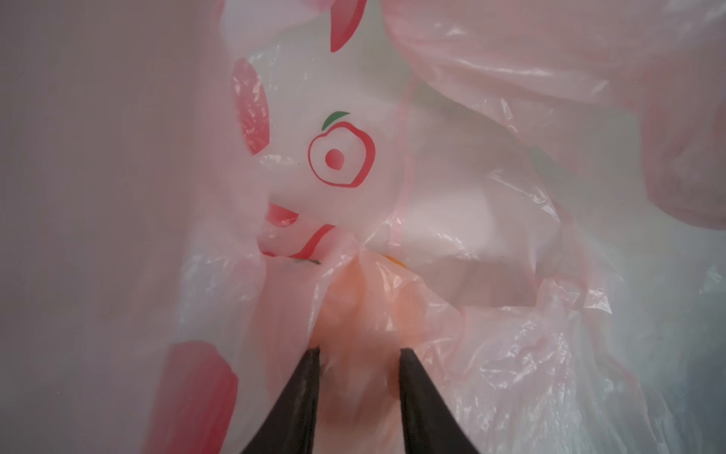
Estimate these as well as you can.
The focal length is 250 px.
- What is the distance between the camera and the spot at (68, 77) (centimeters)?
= 13.4
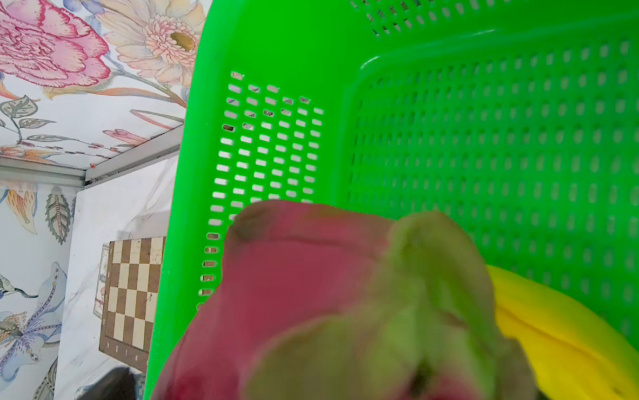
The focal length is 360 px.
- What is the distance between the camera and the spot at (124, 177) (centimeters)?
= 51.9
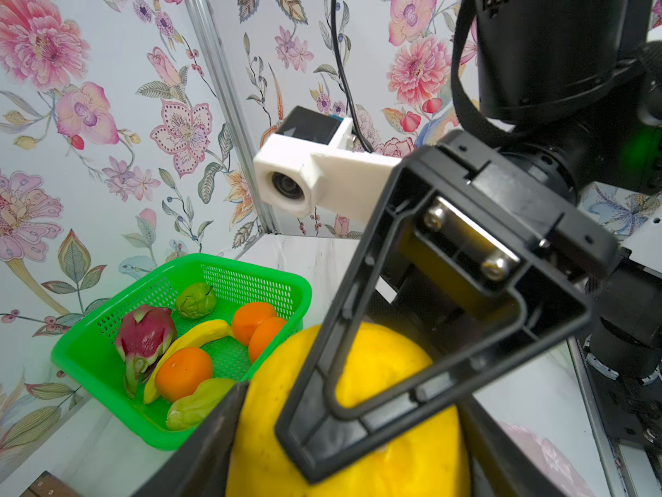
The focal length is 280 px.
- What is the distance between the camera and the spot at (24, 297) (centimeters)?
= 46.5
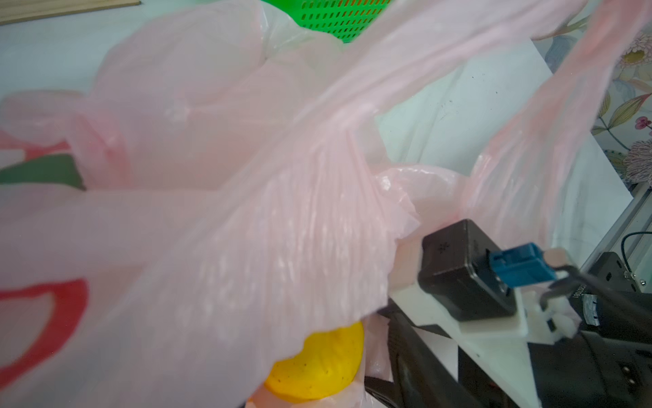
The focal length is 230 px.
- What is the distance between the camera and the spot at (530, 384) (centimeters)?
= 11.9
